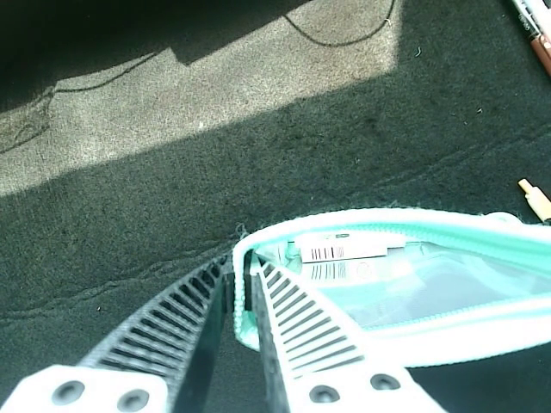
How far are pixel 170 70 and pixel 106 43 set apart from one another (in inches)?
1.99

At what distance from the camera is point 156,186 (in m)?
0.278

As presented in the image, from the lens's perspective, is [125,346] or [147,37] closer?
[125,346]

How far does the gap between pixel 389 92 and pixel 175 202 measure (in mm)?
169

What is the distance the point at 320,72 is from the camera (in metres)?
0.274

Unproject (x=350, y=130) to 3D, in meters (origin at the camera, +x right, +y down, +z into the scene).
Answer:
(0.059, -0.049, 0.274)

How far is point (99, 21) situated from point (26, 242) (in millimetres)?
167

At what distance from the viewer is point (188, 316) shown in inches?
3.97

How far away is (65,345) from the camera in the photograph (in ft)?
0.954

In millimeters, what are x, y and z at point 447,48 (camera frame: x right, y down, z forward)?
(127, -107, 277)

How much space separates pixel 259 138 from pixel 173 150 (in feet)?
0.201

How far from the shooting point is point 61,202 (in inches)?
11.08

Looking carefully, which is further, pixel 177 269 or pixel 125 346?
pixel 177 269

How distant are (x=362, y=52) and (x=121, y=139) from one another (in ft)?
0.589

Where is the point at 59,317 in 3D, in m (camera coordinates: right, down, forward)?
(-0.152, 0.086, 0.289)

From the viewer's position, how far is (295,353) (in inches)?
3.51

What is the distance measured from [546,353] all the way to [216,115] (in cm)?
29.4

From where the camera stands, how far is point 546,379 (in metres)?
0.282

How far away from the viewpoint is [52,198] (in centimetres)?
28.2

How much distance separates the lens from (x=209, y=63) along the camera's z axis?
27.8cm
